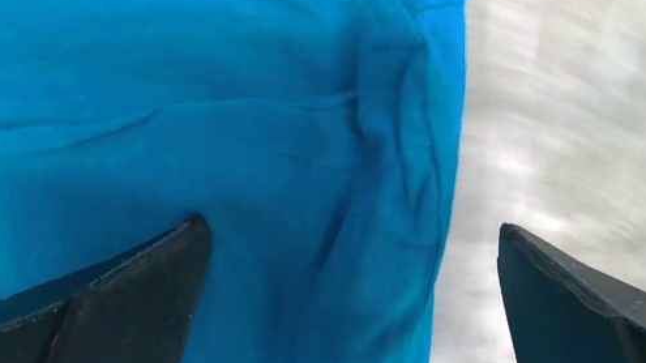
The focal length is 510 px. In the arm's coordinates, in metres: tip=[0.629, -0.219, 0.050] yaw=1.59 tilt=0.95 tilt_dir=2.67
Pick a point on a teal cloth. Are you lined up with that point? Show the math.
Teal cloth: pixel (187, 38)
Spot straight below the gripper: (315, 220)
Error right in the picture ≈ -0.040 m
Error up in the picture ≈ 0.054 m
Picture right, in the arm's axes = (cos(yaw), sin(yaw)) = (cos(1.59), sin(1.59)) = (-0.019, 1.000)
Picture up, in the arm's axes = (-sin(yaw), cos(yaw)) = (-1.000, -0.019)
Move = error right × picture right + error up × picture up = -0.040 × (-0.019, 1.000) + 0.054 × (-1.000, -0.019) = (-0.053, -0.041) m
Goal = tip + move = (0.629, -0.219) + (-0.053, -0.041) = (0.576, -0.260) m
Length of the move = √((-0.053)² + (-0.041)²) = 0.067 m
Lined up (within 0.02 m)? 0.067 ≥ 0.02, so no
